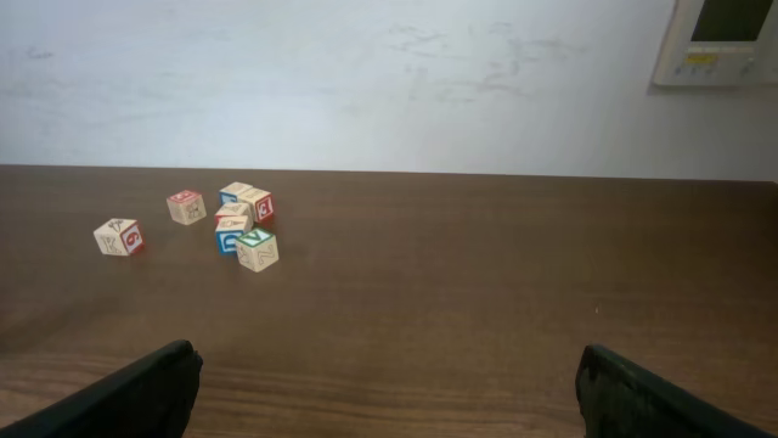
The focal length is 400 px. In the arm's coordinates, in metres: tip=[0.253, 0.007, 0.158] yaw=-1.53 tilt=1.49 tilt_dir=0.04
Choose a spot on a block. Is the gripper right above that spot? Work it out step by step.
Block: at (117, 236)
Going straight down, the gripper lands: below the image
Gap right in the image ~ -0.288 m
Gap up in the image ~ 0.285 m
Image right, in the arm's axes = (cos(yaw), sin(yaw)) = (cos(-1.53), sin(-1.53)) = (0.041, -0.999)
Image up, in the arm's axes = (-sin(yaw), cos(yaw)) = (0.999, 0.041)
Move = gap right * image right + gap up * image up = -0.288 * (0.041, -0.999) + 0.285 * (0.999, 0.041) = (0.273, 0.299) m
Goal = tip + move = (0.253, 0.007) + (0.273, 0.299) = (0.526, 0.306) m
Length of the move = sqrt(0.273**2 + 0.299**2) = 0.405 m
Lined up (within 0.02 m)? 0.405 >= 0.02, so no
